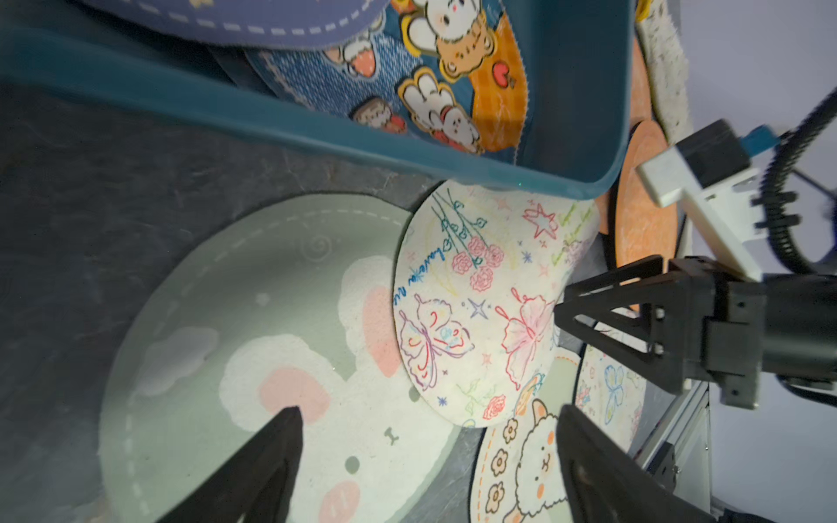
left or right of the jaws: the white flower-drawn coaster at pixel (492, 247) Easy: right.
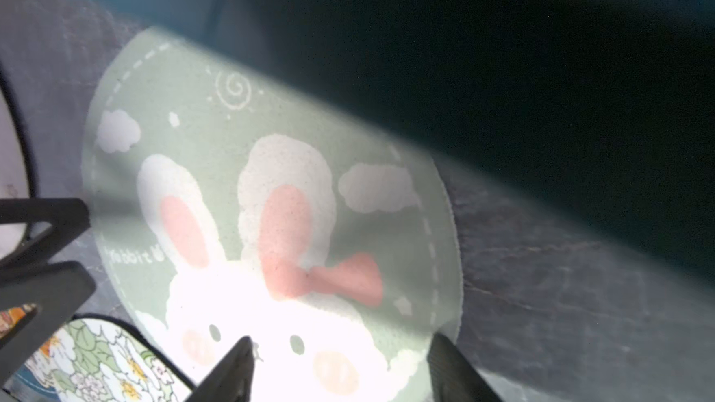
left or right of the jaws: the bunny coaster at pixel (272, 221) Easy: left.
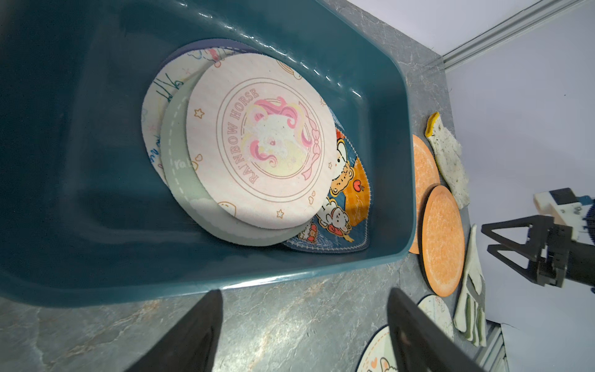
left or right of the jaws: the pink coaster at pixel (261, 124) Easy: left.
